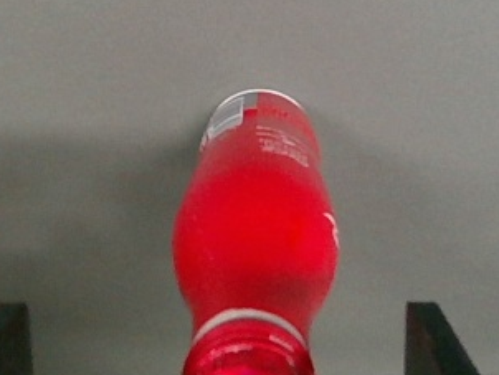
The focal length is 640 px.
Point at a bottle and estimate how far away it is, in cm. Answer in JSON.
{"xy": [255, 235], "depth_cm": 17.0}
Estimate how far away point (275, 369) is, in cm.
13.0
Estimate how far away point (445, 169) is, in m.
0.301
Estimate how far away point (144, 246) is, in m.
0.310
